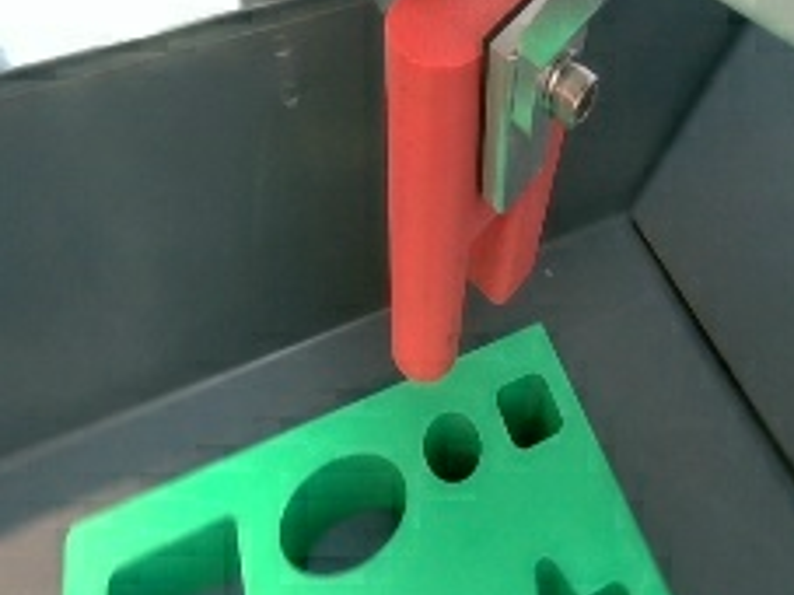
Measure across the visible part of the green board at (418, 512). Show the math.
Actual span ~ 22.4 cm
Opposite edges: (106, 512), (627, 512)
Apparent span = 627 - 106 = 521 px
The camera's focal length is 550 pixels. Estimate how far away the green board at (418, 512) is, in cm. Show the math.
Distance from the camera = focal length * actual span / apparent span = 550 * 22.4 / 521 = 23.6 cm
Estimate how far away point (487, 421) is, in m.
0.256
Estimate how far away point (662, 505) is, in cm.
28.6
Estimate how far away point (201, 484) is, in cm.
23.9
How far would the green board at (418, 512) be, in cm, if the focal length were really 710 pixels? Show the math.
Distance from the camera = focal length * actual span / apparent span = 710 * 22.4 / 521 = 30.5 cm
